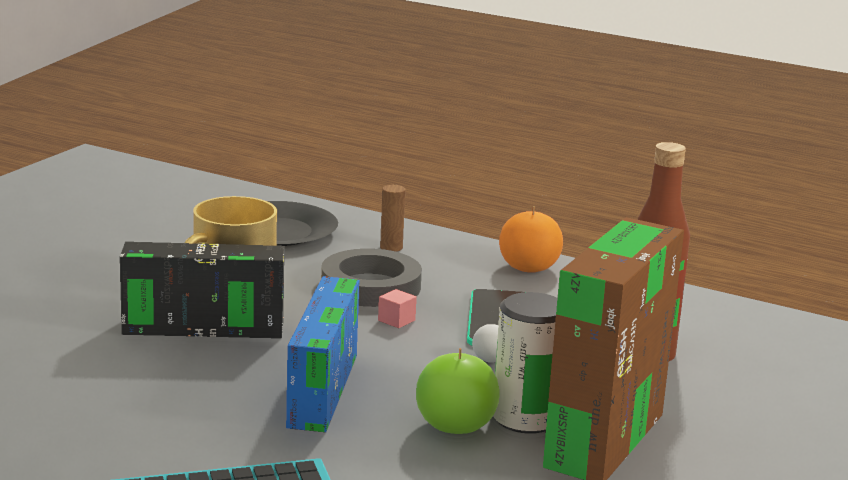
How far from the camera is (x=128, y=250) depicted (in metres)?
1.604

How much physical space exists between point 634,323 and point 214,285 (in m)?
0.476

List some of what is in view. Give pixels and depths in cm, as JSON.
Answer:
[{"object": "box", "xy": [202, 290], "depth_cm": 160.7}, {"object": "can", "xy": [525, 360], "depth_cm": 143.1}]

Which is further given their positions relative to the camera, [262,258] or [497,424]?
[262,258]

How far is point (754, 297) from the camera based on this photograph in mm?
3860

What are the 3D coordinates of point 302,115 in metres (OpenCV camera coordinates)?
(-0.407, -0.417, 5.125)

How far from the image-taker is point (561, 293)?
1337mm

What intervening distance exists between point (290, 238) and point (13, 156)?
2918 millimetres

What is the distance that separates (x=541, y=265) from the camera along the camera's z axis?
71.28 inches

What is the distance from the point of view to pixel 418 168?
467.2cm

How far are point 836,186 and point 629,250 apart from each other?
3.496 meters

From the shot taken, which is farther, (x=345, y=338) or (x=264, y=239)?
(x=264, y=239)

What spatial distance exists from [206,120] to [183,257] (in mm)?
3484

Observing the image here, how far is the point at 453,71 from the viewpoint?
573.7 centimetres

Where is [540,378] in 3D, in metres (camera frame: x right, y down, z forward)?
(0.109, 0.130, 1.438)

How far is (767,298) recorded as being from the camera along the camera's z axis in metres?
3.858

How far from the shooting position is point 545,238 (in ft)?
5.903

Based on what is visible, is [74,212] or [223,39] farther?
[223,39]
